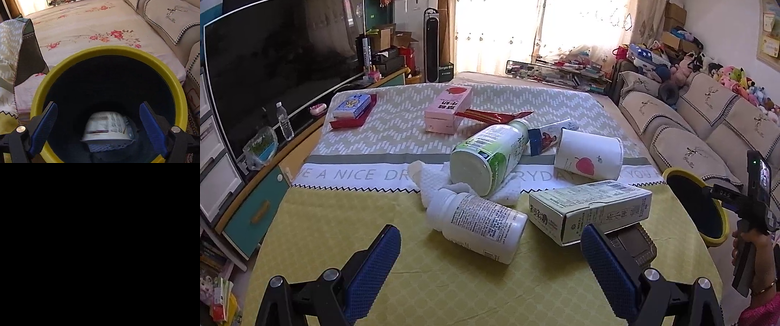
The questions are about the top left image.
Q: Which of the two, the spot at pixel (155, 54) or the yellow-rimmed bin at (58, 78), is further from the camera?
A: The spot at pixel (155, 54) is further.
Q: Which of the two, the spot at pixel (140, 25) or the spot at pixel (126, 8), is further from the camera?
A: The spot at pixel (126, 8) is further.
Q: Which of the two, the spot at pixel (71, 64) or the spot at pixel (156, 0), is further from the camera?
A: The spot at pixel (156, 0) is further.
